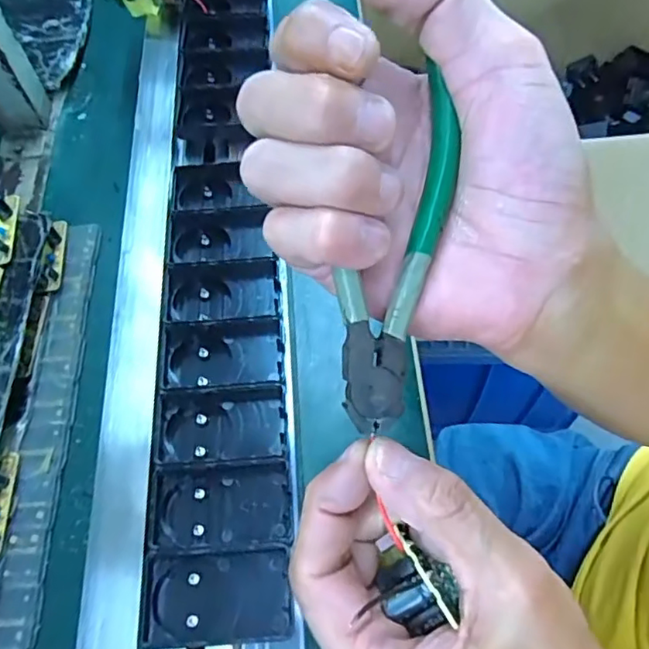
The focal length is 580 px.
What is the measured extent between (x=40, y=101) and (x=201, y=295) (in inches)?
11.63

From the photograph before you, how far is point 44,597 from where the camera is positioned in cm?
34.3

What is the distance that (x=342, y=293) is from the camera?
19.3cm

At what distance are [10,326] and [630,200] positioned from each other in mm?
555

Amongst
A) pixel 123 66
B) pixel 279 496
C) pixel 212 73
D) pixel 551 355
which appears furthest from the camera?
pixel 123 66

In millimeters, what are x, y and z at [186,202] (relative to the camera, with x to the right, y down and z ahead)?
(-99, -88, 419)

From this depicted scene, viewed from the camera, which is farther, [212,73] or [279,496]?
[212,73]

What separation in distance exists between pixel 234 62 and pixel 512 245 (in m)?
0.35

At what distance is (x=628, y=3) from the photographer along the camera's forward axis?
83.9 centimetres

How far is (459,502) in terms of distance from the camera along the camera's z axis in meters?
0.18

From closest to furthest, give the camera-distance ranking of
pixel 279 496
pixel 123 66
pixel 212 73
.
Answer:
1. pixel 279 496
2. pixel 212 73
3. pixel 123 66

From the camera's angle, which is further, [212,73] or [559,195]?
[212,73]

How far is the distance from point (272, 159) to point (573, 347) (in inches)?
5.39

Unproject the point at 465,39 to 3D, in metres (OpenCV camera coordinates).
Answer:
(0.045, -0.091, 0.187)

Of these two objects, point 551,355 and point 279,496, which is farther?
point 279,496

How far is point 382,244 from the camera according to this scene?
18.7cm

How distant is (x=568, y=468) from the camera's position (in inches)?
19.03

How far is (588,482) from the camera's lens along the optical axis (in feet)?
1.56

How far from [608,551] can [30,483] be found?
0.40 metres

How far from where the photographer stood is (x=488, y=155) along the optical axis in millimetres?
188

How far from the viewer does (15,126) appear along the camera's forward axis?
0.52m

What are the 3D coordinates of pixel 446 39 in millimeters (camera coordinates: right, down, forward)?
(39, -92, 189)

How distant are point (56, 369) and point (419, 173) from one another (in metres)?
0.31
